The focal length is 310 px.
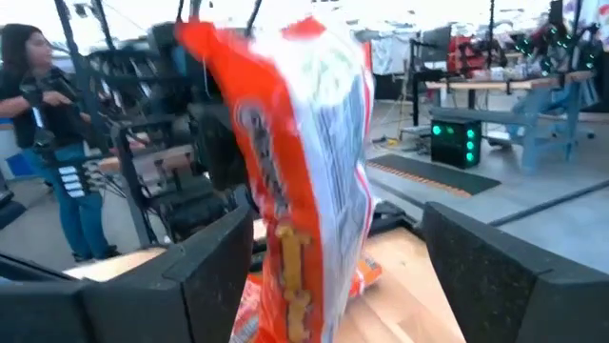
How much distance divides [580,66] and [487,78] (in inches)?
33.31

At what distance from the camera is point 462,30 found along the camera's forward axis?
11.042 ft

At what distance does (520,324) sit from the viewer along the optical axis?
6.3cm

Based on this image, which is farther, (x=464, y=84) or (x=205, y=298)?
(x=464, y=84)

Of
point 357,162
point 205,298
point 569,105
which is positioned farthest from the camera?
point 569,105

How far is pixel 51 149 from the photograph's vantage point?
161.7 centimetres

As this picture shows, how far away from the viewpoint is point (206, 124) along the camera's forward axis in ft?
0.683

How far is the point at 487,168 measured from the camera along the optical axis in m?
3.381

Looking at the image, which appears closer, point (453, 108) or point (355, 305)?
point (355, 305)

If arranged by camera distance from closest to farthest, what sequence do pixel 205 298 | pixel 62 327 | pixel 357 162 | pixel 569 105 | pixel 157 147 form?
pixel 62 327, pixel 205 298, pixel 357 162, pixel 157 147, pixel 569 105

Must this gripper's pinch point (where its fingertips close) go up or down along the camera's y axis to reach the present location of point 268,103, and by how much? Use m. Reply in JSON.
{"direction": "up", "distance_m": 0.039}

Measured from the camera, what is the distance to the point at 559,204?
8.089 ft

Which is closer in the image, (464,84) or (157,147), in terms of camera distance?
(157,147)

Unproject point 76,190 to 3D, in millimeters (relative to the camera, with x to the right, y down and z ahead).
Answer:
(-1211, 96, 1647)

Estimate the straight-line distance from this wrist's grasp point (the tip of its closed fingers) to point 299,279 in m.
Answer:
0.024

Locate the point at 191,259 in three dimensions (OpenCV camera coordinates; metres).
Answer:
(-0.025, 0.019, 0.069)

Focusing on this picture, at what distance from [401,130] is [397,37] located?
4.350 feet

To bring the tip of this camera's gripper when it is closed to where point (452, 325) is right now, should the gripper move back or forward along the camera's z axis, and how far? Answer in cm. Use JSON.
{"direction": "forward", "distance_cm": 25.8}

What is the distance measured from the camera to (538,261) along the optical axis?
0.065 m

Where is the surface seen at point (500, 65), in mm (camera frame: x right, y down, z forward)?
(1996, -1076, 3109)

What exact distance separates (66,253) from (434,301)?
2.669 meters

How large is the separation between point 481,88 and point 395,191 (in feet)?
4.168

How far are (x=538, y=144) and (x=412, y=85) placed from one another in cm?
153.8

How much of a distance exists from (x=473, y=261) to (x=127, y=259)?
0.655 metres

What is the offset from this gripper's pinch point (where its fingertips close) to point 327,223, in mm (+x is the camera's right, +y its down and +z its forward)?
(-2, 0, 0)

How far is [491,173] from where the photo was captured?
3219 mm

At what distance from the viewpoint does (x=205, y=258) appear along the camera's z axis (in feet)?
0.230
